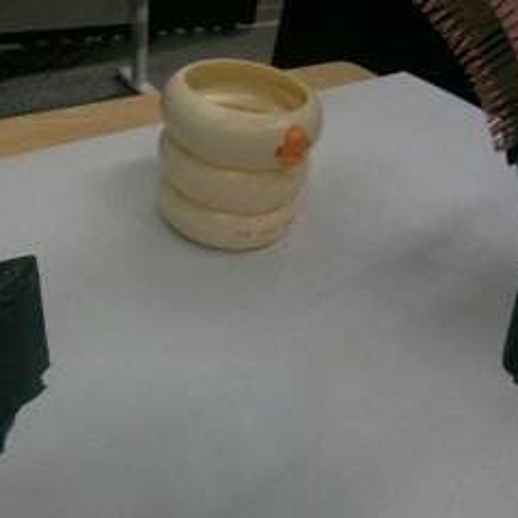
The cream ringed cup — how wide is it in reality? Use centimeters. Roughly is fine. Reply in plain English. About 9 cm, judging by the image.
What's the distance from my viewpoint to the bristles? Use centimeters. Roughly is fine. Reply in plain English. 19 cm.
